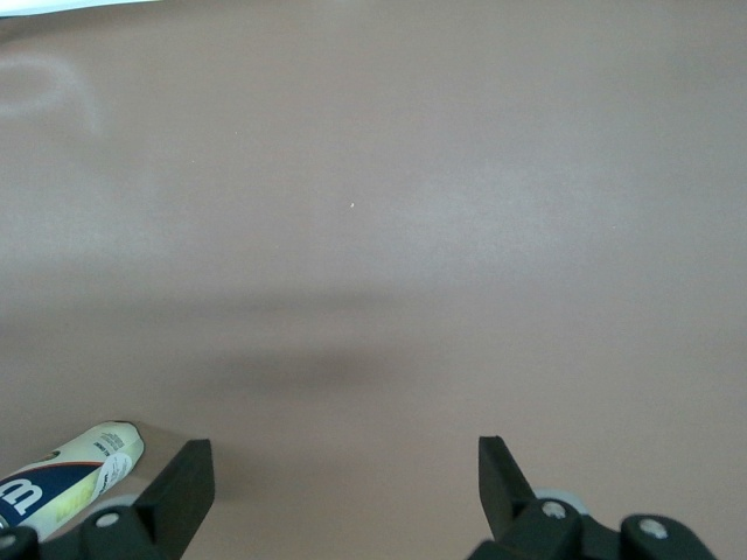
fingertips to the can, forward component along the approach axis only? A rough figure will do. 10 inches
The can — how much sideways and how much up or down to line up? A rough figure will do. 12 inches left, then 7 inches down
